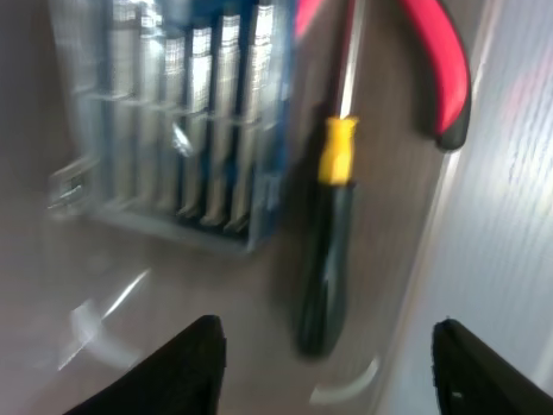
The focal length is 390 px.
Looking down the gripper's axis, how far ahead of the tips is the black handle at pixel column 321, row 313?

5.9cm.

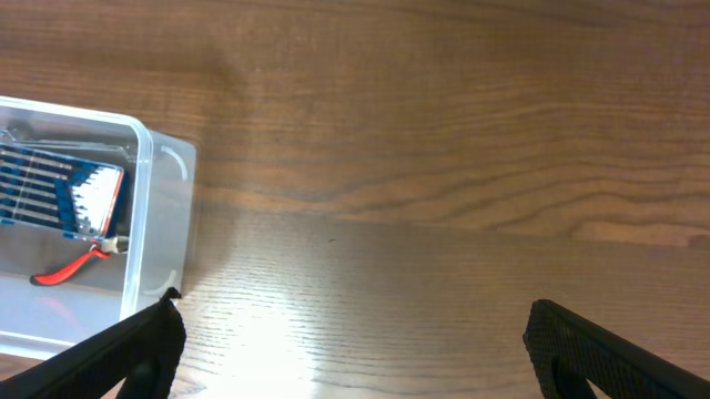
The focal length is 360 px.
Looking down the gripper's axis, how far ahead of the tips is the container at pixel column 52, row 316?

20.7cm.

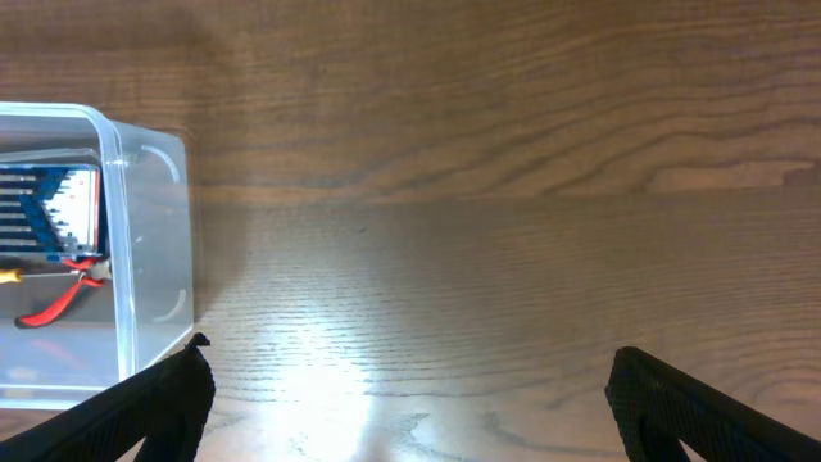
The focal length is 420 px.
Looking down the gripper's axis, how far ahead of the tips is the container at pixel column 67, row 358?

20.5cm.

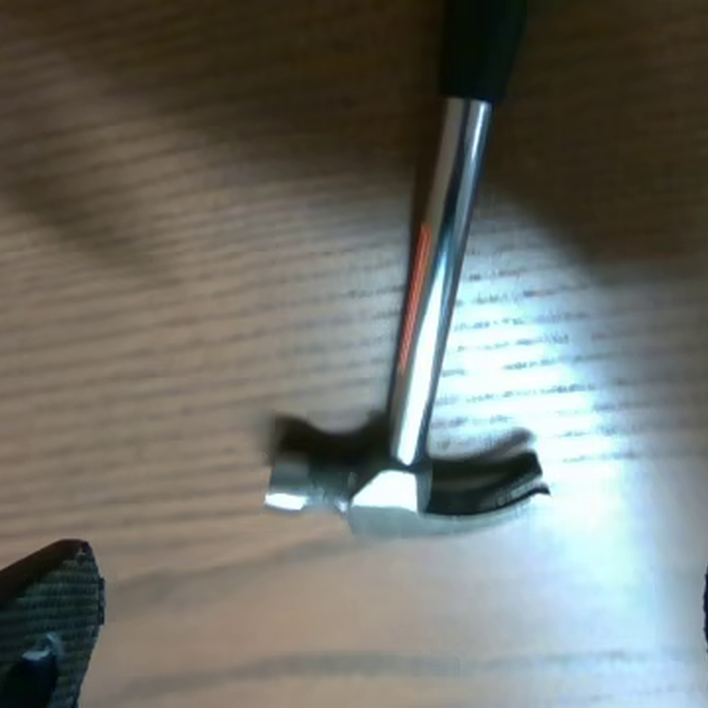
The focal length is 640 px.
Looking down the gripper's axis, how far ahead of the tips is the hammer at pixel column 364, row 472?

5.5cm.

